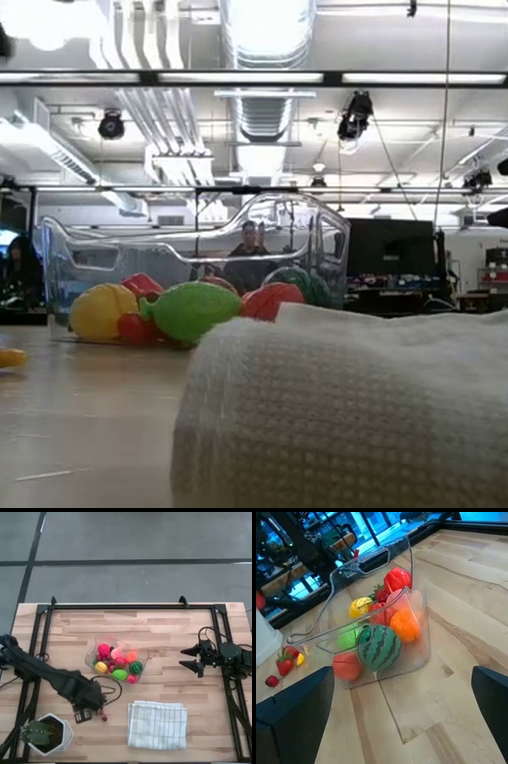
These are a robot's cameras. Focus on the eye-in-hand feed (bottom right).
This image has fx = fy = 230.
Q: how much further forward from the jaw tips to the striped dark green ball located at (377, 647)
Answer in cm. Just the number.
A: 16.9
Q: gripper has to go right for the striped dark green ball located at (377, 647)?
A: nope
